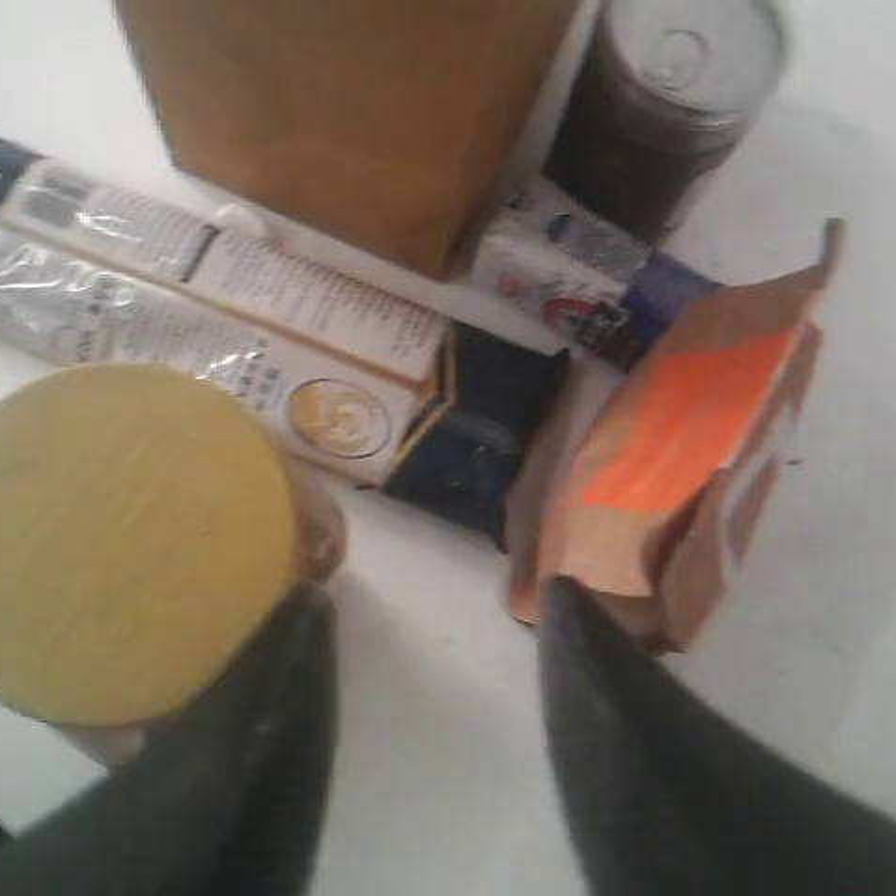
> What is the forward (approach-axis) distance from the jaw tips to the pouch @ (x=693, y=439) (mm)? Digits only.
140
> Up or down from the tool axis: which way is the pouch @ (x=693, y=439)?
down
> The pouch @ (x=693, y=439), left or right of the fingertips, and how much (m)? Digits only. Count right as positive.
+0.078
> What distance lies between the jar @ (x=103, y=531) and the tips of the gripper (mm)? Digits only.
136
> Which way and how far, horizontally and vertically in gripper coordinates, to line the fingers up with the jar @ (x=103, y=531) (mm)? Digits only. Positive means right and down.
[-79, +36]
